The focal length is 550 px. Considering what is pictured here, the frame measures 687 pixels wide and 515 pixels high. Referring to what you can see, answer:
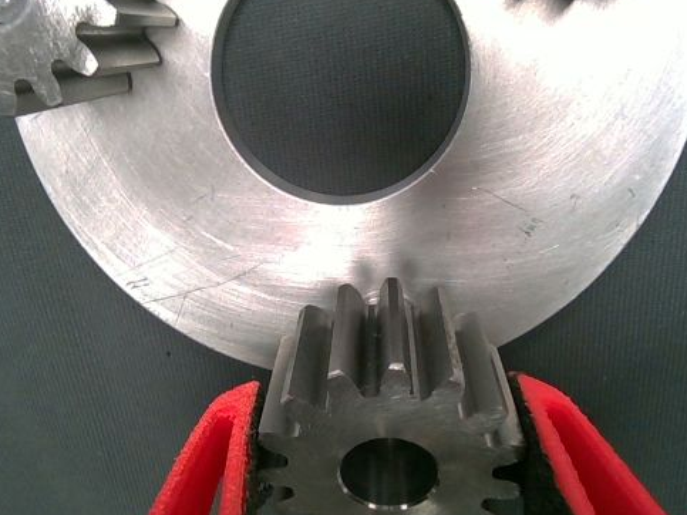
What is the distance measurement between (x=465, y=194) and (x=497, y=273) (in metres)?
0.019

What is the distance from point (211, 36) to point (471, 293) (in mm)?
74

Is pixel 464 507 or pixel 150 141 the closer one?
pixel 464 507

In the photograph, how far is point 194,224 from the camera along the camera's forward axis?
117 mm

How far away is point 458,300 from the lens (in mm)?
120

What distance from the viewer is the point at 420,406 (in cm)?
7.7

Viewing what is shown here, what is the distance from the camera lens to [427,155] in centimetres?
11.4

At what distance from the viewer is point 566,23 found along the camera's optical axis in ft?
0.321

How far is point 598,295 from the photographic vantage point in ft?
0.410

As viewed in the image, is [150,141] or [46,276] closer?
[150,141]

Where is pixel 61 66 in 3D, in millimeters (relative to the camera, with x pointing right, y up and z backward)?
(-43, 29, -83)

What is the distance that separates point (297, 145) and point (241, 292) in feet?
0.113

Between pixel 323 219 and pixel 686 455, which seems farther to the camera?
pixel 686 455

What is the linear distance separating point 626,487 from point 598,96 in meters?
0.069

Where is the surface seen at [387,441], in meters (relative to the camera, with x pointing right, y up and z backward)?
(0.007, -0.031, -0.092)

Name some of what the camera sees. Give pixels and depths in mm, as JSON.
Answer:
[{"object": "plate", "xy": [303, 271], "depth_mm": 119}]

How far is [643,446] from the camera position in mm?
140

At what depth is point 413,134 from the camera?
0.113 meters
